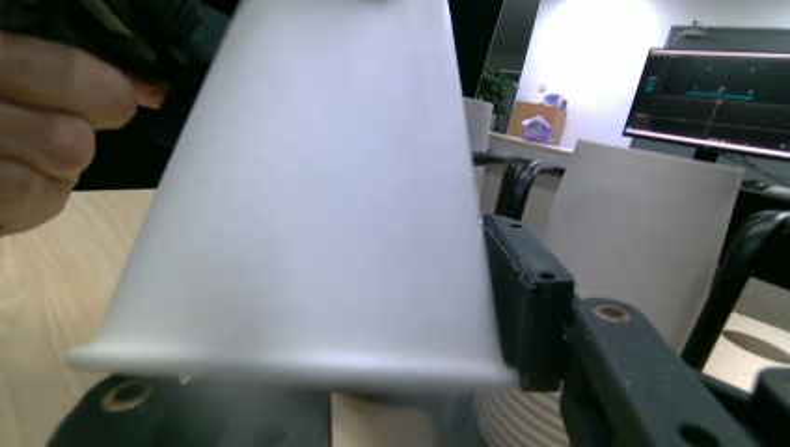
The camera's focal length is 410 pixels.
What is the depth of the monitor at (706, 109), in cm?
155.1
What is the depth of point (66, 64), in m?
0.108
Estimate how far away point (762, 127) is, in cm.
145.2
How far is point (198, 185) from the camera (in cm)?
6.9
